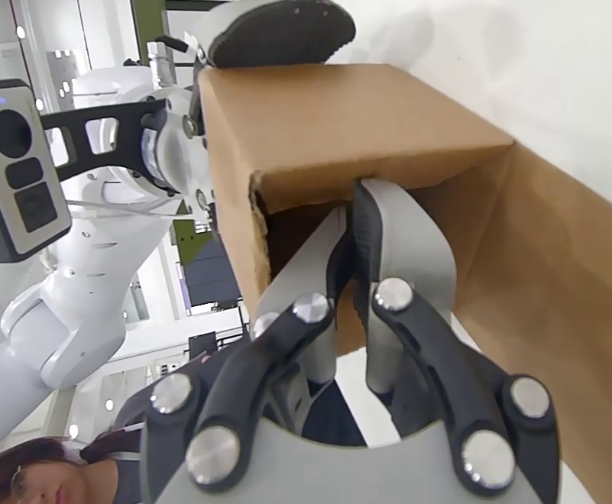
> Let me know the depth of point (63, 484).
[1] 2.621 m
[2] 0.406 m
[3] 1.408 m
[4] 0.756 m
4
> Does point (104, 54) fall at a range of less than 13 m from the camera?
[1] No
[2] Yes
2
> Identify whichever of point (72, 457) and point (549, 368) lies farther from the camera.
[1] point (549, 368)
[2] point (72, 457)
2
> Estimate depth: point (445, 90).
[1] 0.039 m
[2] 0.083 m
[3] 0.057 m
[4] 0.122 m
4
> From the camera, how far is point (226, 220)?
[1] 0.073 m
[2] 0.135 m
2
